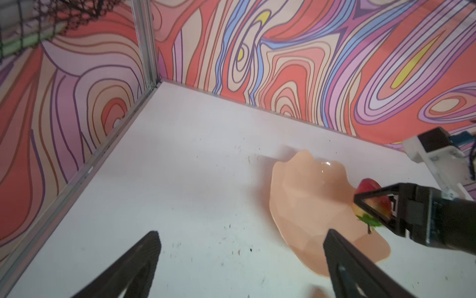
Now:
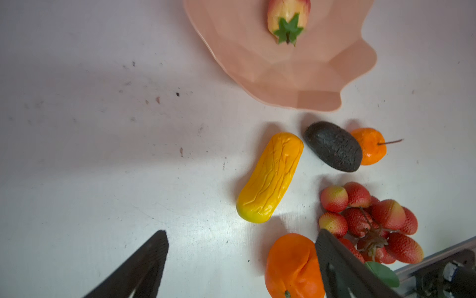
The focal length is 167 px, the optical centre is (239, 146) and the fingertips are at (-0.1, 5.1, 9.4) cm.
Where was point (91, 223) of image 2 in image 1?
out of view
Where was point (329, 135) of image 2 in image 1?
out of view
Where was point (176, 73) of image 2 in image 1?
[251, 235]
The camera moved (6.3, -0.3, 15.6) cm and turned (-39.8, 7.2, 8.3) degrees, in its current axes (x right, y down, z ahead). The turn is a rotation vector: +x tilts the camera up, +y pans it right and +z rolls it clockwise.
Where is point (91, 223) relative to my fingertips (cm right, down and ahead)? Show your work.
In image 1: out of view, so can't triangulate
Depth ≈ 17.8 cm
Right of the camera ≈ -15.8 cm
Down from the camera ≈ 7.6 cm
Offset = (right, down, depth) - fingertips = (-15.8, 7.6, 17.8) - (-0.1, 5.1, 9.4) = (-15.7, 2.5, 8.4) cm
Between the fingers? no
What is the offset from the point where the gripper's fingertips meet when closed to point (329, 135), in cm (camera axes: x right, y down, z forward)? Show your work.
In image 1: out of view, so can't triangulate
Depth ≈ 23.1 cm
Right of the camera = (x - centre x) * depth / focal length = (329 - 239) * 23.1 / 167 = 12.4 cm
Down from the camera = (y - centre y) * depth / focal length = (135 - 146) * 23.1 / 167 = -1.5 cm
Offset = (right, down, depth) - fingertips = (12.4, -1.5, 23.1) - (-0.1, 5.1, 9.4) = (12.5, -6.6, 13.7) cm
Between the fingers? no
